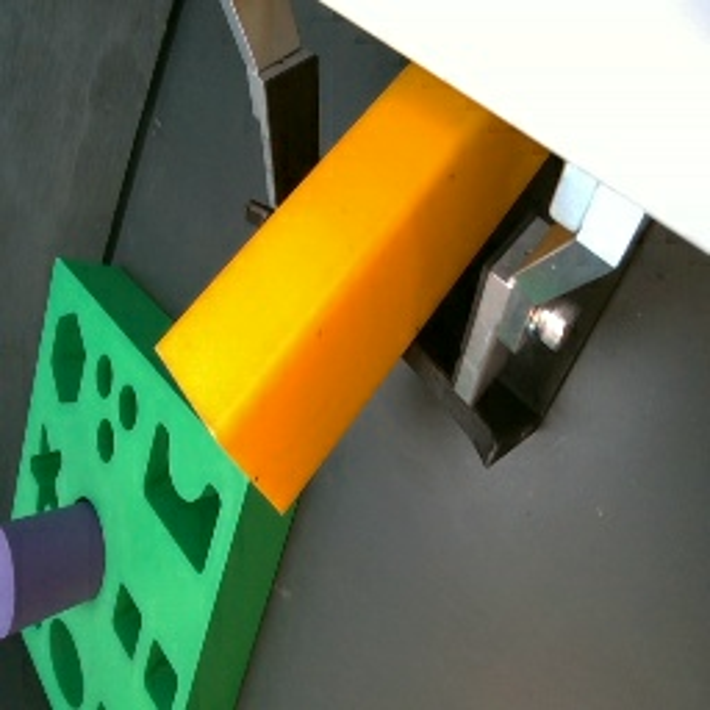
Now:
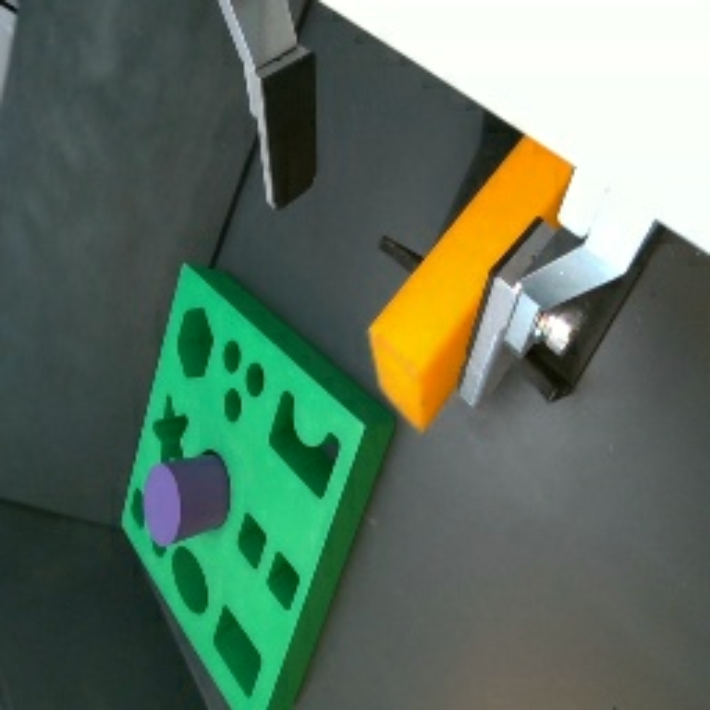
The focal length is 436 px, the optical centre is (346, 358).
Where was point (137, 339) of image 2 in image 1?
[19, 354]
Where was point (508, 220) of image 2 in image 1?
[409, 151]
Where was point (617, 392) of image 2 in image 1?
[606, 428]
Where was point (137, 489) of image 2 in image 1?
hidden
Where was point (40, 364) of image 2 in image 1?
out of view
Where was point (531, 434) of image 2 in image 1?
[483, 486]
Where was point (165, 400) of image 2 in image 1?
[40, 431]
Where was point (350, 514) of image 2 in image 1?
[249, 589]
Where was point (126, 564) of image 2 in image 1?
hidden
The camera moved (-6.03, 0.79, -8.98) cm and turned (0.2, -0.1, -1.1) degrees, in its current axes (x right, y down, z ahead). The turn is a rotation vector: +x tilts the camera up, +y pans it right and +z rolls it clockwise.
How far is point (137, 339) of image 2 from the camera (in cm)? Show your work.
Same point in image 1: (19, 354)
Lens distortion: small
Corrected for the turn = (19, 354) rotated by (-0.2, 0.1, 1.1) degrees = (20, 349)
Shift in x = 20 - 137 = -117 px
Pixels from centre = 20 - 346 = -326 px
Depth = (focal length * move right - pixels from centre * move ahead) / shift = (436 * (-6.03) - (-326) * (-8.98)) / (-117) = (-2629.08 - 2927.48) / (-117) = -5556.56 / (-117) = 47.5 cm
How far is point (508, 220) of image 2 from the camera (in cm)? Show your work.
Same point in image 1: (409, 151)
Lens distortion: small, but non-square pixels can throw off triangulation
Depth ≈ 21.1 cm
